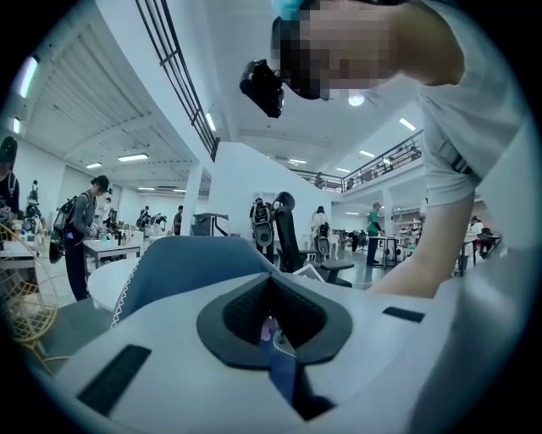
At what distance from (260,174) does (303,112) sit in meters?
3.139

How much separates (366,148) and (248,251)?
24.862ft

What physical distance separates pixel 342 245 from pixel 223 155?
21.403ft

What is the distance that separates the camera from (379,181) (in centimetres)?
316.1

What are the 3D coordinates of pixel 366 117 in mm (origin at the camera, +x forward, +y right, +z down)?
(3343, 3544, -3606)

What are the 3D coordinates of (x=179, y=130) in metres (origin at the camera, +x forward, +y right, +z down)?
(1.505, -1.390, -1.309)

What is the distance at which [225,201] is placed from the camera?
3102 millimetres

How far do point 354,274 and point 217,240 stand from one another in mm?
2704

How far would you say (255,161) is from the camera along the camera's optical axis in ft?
11.177

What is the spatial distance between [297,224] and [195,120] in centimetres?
340.1

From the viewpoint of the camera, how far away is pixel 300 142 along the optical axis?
5728 mm

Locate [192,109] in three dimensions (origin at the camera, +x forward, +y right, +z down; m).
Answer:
(1.859, -1.533, -2.083)

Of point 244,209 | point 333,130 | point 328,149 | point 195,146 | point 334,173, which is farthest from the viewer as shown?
point 334,173

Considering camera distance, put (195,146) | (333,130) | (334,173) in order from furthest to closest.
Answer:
(334,173) → (333,130) → (195,146)

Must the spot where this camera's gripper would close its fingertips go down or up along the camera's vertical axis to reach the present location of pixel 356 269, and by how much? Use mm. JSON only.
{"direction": "down", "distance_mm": 1122}

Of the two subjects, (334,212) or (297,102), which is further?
(334,212)

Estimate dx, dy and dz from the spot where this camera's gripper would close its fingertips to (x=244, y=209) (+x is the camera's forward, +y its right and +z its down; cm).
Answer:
(300.7, -65.0, -18.1)

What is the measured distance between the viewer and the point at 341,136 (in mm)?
4768

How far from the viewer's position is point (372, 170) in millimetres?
3777

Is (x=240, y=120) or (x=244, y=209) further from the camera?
(x=240, y=120)

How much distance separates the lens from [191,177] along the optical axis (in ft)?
7.795

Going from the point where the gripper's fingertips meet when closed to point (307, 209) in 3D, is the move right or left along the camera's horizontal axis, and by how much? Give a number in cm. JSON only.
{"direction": "right", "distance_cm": 102.6}

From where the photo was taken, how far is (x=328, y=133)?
4758 mm

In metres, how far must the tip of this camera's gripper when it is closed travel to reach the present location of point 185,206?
2.759

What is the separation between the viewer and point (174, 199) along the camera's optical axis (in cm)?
453.7

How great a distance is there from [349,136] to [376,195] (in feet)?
9.504

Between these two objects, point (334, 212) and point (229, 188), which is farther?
point (334, 212)
